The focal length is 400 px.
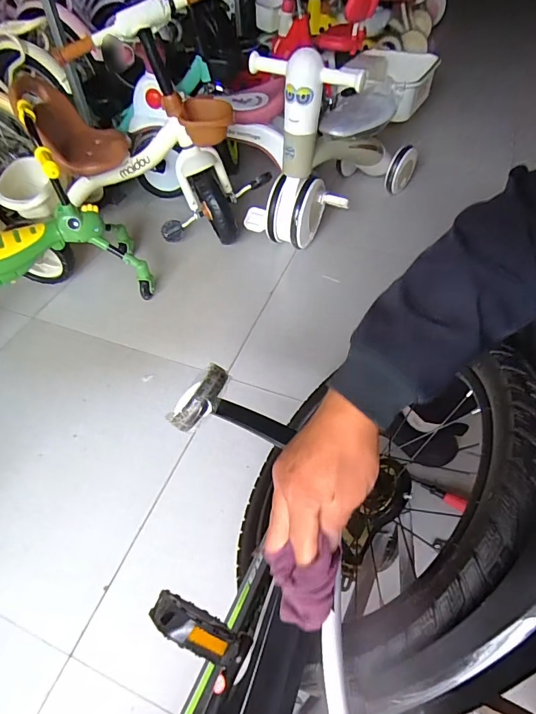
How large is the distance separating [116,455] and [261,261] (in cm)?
72.2

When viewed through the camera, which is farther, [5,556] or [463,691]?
[5,556]

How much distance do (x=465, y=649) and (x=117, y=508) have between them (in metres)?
0.683

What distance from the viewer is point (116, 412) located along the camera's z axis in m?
0.905

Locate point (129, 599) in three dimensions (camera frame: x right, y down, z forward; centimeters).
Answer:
(-24.2, 42.4, 67.9)

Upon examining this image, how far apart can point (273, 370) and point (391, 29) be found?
1962 millimetres

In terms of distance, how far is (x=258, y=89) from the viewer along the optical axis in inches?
51.47

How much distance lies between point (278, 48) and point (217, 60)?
1.645 ft

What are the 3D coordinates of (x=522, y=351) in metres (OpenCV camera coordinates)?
(0.258, -0.005, 0.419)

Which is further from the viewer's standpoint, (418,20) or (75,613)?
(418,20)

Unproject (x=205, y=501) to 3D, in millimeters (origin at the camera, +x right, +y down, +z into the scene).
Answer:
(-126, 290, 788)

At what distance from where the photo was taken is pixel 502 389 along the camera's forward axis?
1.235ft

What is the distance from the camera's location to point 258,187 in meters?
1.212

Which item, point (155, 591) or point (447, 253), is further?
point (155, 591)

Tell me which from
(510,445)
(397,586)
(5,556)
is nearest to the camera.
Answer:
(510,445)

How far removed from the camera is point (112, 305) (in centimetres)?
110.0

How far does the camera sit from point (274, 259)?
126.8cm

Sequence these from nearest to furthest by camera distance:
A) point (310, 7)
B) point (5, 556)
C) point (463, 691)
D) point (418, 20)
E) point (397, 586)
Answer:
point (463, 691)
point (397, 586)
point (5, 556)
point (310, 7)
point (418, 20)

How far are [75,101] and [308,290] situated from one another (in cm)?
97.9

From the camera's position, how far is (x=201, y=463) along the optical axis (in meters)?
0.823

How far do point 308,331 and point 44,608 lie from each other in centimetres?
81.0

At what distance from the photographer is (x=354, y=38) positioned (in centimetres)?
162.4

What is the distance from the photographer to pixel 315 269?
3.874 feet
